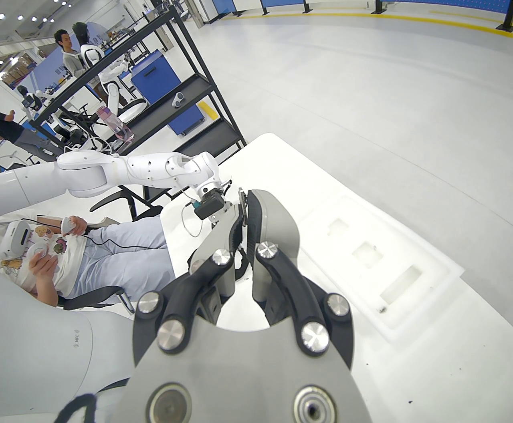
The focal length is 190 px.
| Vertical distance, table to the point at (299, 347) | 18 inches |
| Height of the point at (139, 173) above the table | 11 inches |
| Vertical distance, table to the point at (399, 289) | 1 inch |
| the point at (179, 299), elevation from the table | 18 inches |
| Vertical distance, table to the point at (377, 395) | 0 inches |
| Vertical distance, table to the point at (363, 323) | 0 inches |
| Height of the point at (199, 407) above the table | 18 inches |
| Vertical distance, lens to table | 20 inches |
